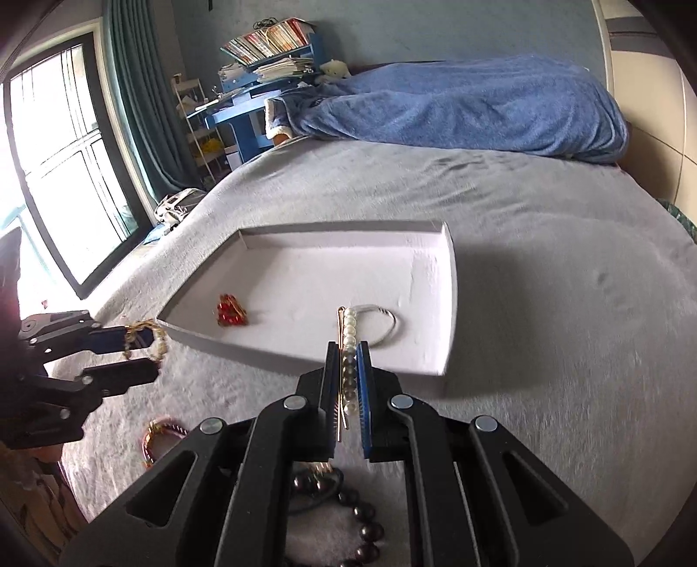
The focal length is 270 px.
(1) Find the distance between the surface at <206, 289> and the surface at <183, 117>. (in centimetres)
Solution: approximately 211.1 centimetres
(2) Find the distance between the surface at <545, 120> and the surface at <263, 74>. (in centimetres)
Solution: approximately 124.1 centimetres
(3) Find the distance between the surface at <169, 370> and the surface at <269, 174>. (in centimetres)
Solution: approximately 60.6 centimetres
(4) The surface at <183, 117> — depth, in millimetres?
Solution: approximately 1524 millimetres
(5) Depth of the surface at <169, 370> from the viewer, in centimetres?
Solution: approximately 23.6 centimetres
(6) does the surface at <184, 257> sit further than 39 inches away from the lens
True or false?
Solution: false
